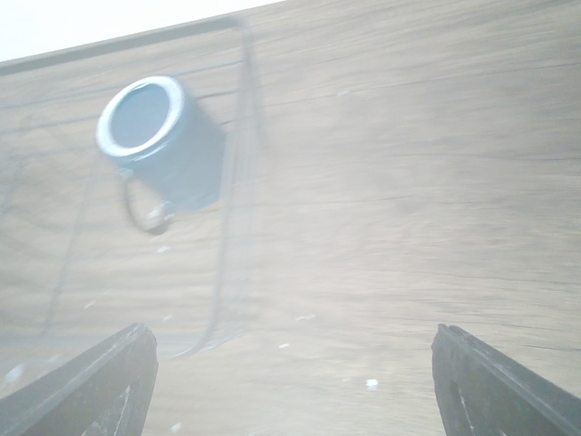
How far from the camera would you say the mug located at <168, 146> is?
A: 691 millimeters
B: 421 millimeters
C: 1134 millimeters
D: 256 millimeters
D

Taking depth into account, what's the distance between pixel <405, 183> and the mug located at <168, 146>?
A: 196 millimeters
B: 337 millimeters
A

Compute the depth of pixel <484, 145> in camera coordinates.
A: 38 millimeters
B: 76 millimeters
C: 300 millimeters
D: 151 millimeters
C

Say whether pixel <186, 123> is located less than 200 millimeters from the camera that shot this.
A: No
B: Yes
A

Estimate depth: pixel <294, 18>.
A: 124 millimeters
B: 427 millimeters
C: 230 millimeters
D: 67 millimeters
B

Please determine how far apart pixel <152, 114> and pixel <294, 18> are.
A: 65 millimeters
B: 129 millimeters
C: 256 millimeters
C

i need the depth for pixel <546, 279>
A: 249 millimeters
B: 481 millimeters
A

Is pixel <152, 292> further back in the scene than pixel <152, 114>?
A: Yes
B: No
A

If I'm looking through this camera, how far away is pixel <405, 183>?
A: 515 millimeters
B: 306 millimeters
B

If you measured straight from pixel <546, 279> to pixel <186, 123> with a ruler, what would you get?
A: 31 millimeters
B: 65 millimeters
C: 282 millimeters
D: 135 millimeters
C

